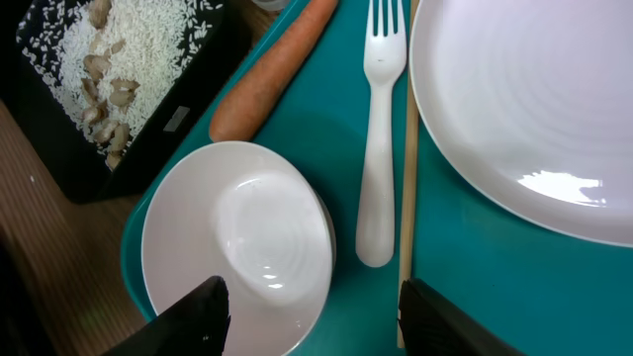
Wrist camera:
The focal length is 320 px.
From the camera's view, which way, left or right, would the gripper need to slide to meet the carrot? Return JSON.
Answer:
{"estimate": "left"}
On which side should I place a label so it stays clear of the teal tray at pixel (x=539, y=283), left or right? Return JSON.
Answer:
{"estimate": "left"}
Want the teal tray at pixel (x=539, y=283) closer to the image centre? Push it from which side, left or right? Return JSON.
Answer:
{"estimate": "right"}
